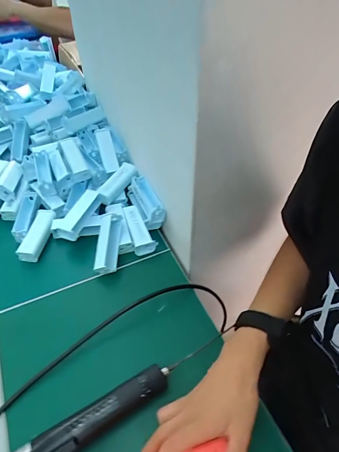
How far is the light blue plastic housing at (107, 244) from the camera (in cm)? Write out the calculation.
Opposite edges: (112, 213), (104, 274)
Physical size ≈ 10.1 cm
Size in pixels = √((112 - 104)² + (274 - 213)²) = 62 px
Focal length ≈ 320 px
Depth = focal length · physical size / size in pixels = 320 · 10.1 / 62 = 52.1 cm
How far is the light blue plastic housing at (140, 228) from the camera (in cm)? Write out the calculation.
Opposite edges: (134, 205), (147, 254)
Physical size ≈ 9.0 cm
Size in pixels = √((147 - 134)² + (254 - 205)²) = 51 px
Depth = focal length · physical size / size in pixels = 320 · 9.0 / 51 = 56.5 cm
